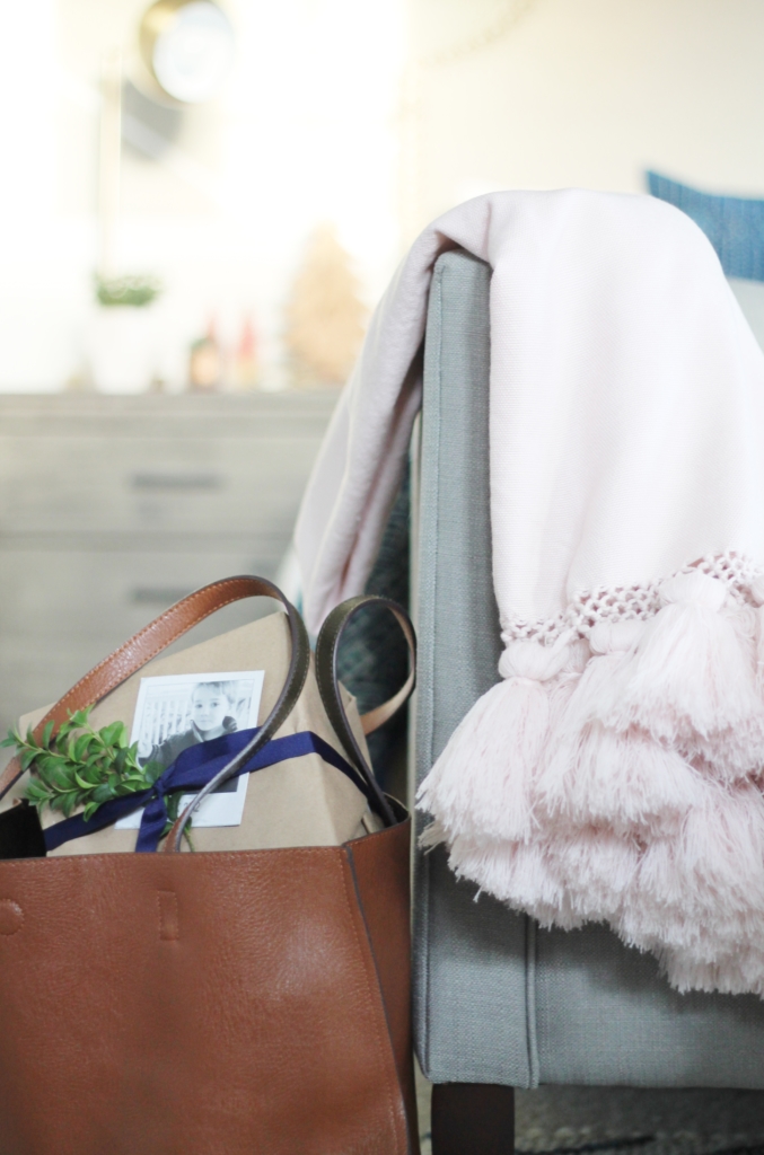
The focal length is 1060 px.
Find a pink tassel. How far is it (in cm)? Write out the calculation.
Position in the image: (612, 757)
Edge pixels: (593, 629), (623, 832)
Size in pixels = sqrt((623 - 593)^2 + (832 - 629)^2) = 205 px
Actual size ≈ 13.0 cm
Depth = focal length * actual size / size in pixels = 1060 * 13.0 / 205 = 67.2 cm
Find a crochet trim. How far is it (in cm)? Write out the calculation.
Position in the image: (633, 600)
Edge pixels: (502, 637), (758, 566)
Size in pixels = sqrt((758 - 502)^2 + (637 - 566)^2) = 266 px
Actual size ≈ 18.3 cm
Depth = focal length * actual size / size in pixels = 1060 * 18.3 / 266 = 72.9 cm
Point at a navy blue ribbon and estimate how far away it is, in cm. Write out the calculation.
Position in the image: (194, 779)
Edge pixels: (44, 835), (324, 740)
Size in pixels = sqrt((324 - 44)^2 + (835 - 740)^2) = 296 px
Actual size ≈ 21.5 cm
Depth = focal length * actual size / size in pixels = 1060 * 21.5 / 296 = 77.0 cm
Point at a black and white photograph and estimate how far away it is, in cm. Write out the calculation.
Position in the image: (194, 725)
Edge pixels: (194, 825), (199, 673)
Size in pixels = sqrt((199 - 194)^2 + (825 - 673)^2) = 152 px
Actual size ≈ 11.6 cm
Depth = focal length * actual size / size in pixels = 1060 * 11.6 / 152 = 80.9 cm
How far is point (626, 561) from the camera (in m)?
0.73
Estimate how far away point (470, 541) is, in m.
0.82
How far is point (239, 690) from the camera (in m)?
0.81
